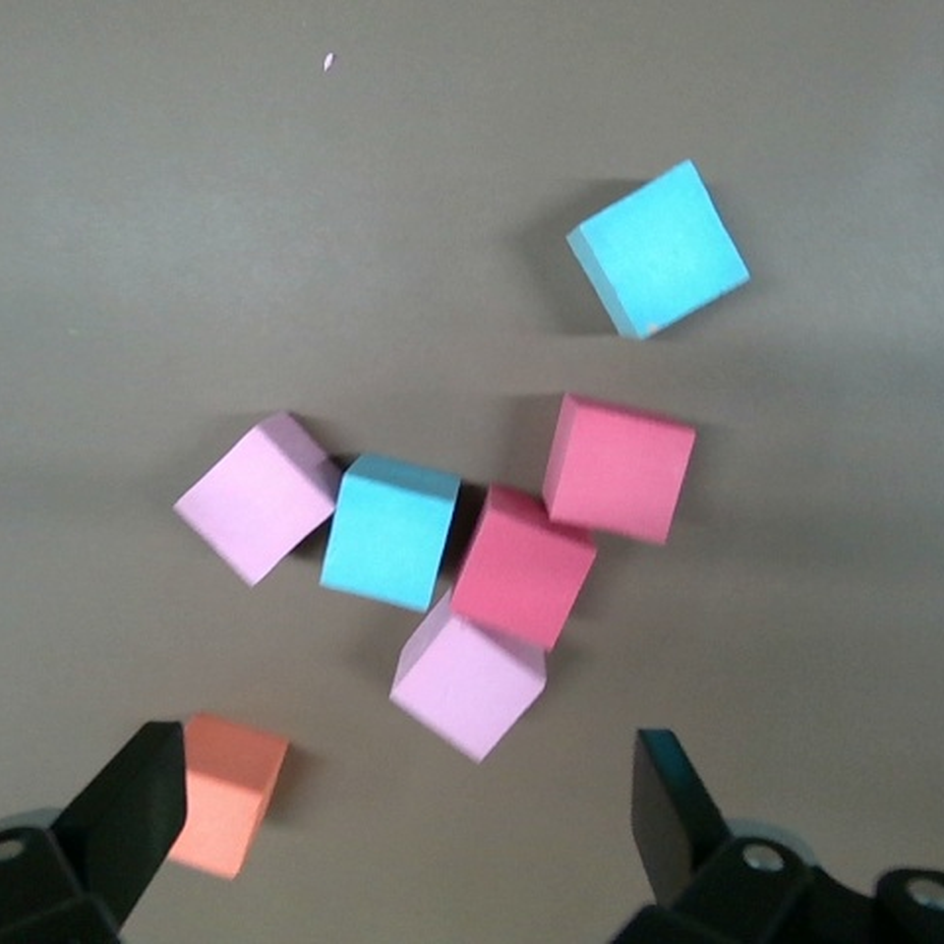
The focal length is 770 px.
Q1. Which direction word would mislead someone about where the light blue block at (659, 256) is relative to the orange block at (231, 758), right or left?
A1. left

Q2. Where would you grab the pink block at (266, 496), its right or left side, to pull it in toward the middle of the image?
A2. right

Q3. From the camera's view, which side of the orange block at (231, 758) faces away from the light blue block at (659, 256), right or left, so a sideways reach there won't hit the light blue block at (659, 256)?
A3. left

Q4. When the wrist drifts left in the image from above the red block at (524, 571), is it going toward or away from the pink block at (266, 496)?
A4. toward

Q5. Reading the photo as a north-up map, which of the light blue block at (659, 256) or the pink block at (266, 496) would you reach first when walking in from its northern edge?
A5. the light blue block

